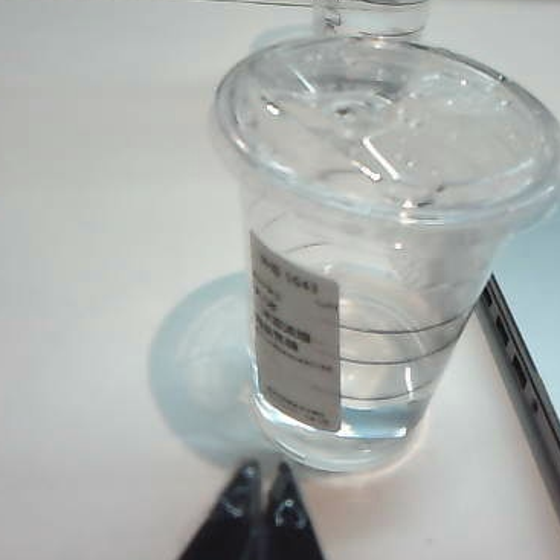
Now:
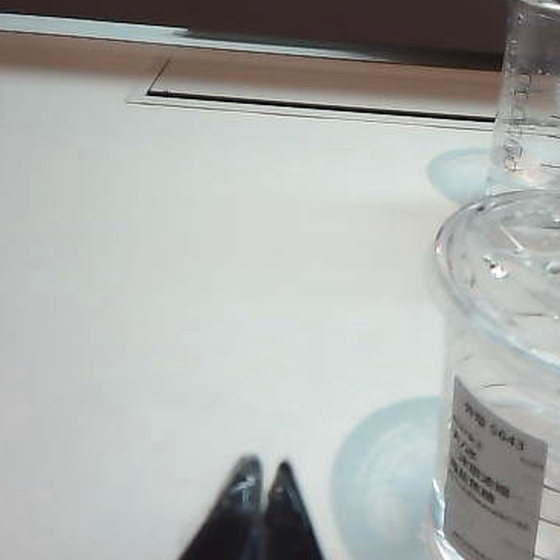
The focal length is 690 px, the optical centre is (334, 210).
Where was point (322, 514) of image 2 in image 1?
[139, 394]
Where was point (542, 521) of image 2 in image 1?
[344, 361]
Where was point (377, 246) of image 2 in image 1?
[197, 127]
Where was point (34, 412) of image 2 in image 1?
out of view
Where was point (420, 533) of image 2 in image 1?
[241, 395]
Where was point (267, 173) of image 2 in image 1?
[71, 56]
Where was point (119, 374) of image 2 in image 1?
out of view
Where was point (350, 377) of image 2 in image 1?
[168, 259]
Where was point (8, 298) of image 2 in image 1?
out of view
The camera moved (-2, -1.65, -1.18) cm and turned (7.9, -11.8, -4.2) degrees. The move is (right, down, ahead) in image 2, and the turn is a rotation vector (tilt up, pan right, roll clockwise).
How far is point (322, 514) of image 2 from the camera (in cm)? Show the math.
In image 1: (139, 394)
Lens distortion: small
With the camera's turn undone = (139, 394) rotated by (-7.9, 11.8, 4.2) degrees = (264, 481)
Disparity in x = 264 − 322 = -58 px
Pixels from centre = 264 − 334 = -70 px
Depth = (focal length × move right − pixels from centre × move ahead) ÷ disparity = (690 × (-2) − (-70) × (-1.18)) ÷ (-58) = (-1380 − 82.6) ÷ (-58) = -1462.6 ÷ (-58) = 25.2 cm
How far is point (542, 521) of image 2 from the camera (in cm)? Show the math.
In image 1: (344, 361)
Lens distortion: small
With the camera's turn undone = (344, 361) rotated by (-7.9, 11.8, 4.2) degrees = (477, 475)
Disparity in x = 477 − 542 = -65 px
Pixels from centre = 477 − 334 = 143 px
Depth = (focal length × move right − pixels from centre × move ahead) ÷ disparity = (690 × (-2) − 143 × (-1.18)) ÷ (-65) = (-1380 − (-168.74)) ÷ (-65) = -1211.26 ÷ (-65) = 18.6 cm
